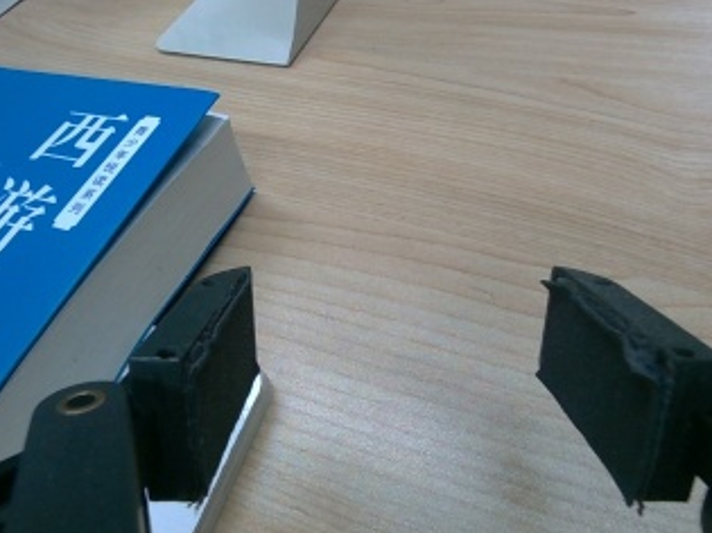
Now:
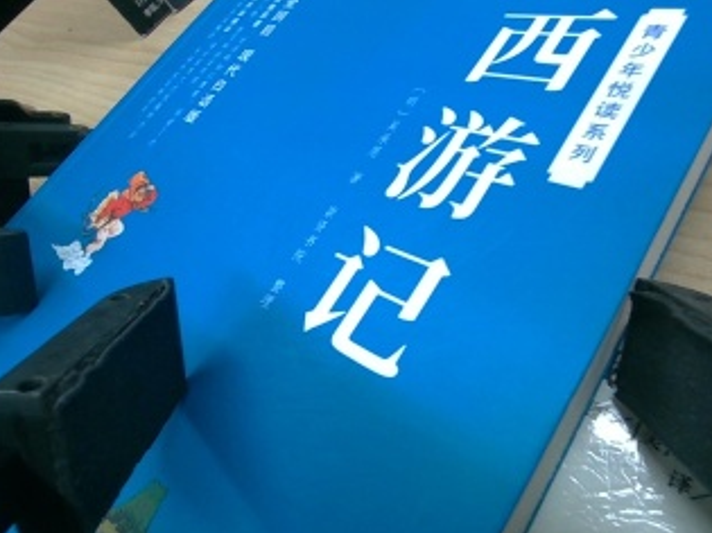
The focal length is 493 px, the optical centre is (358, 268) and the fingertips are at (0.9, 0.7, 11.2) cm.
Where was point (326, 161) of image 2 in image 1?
out of view
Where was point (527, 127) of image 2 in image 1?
[53, 191]
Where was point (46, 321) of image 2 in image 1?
out of view
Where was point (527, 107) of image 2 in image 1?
[58, 178]
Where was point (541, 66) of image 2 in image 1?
[76, 150]
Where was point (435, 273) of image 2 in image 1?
out of view
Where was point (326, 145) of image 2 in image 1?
out of view
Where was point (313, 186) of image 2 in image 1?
out of view
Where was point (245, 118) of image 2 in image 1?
out of view
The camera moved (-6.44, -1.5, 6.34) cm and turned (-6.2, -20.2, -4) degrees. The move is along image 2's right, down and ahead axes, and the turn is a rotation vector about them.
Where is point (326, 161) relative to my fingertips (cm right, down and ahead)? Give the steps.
Match in image 1: out of view, so can't triangulate
Estimated depth ≈ 11.2 cm
Right of the camera = (x − centre x) × depth / focal length = (326 − 358) × 11.2 / 493 = -0.7 cm
Down from the camera = (y − centre y) × depth / focal length = (161 − 268) × 11.2 / 493 = -2.4 cm
From the fingertips = (right, down, depth) − fingertips = (-0.7, -2.4, 11.2) − (0.9, 0.7, 11.2) = (-1.6, -3.1, 0.0) cm
Between the fingers? no
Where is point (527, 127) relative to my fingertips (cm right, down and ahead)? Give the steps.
Match in image 1: (53, 191)
Lens distortion: small
Corrected for the turn = (53, 191) rotated by (6.2, 20.2, 4) degrees = (260, 136)
Disparity in x = 260 − 527 = -267 px
Pixels from centre = 260 − 358 = -98 px
Depth = (focal length × move right − pixels from centre × move ahead) / disparity = (493 × (-6.44) − (-98) × 6.34) / (-267) = (-3174.92 − (-621.32)) / (-267) = -2553.6 / (-267) = 9.6 cm
Right of the camera = (x − centre x) × depth / focal length = (527 − 358) × 9.6 / 493 = 3.3 cm
Down from the camera = (y − centre y) × depth / focal length = (127 − 268) × 9.6 / 493 = -2.7 cm
From the fingertips = (right, down, depth) − fingertips = (3.3, -2.7, 9.6) − (0.9, 0.7, 11.2) = (2.4, -3.4, -1.6) cm
Between the fingers? no
